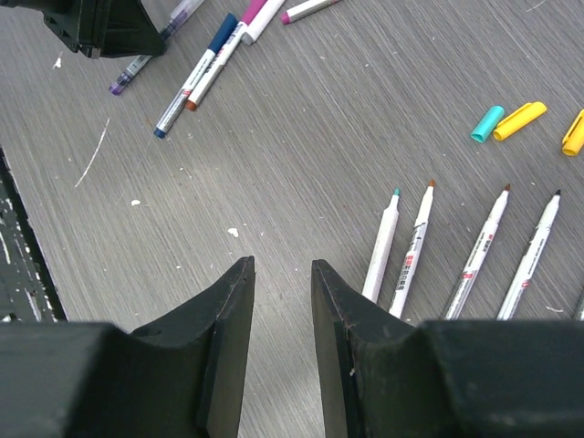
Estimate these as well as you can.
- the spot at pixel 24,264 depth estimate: 36.8 cm
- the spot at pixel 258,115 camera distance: 34.3 cm
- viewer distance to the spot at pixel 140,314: 34.0 cm
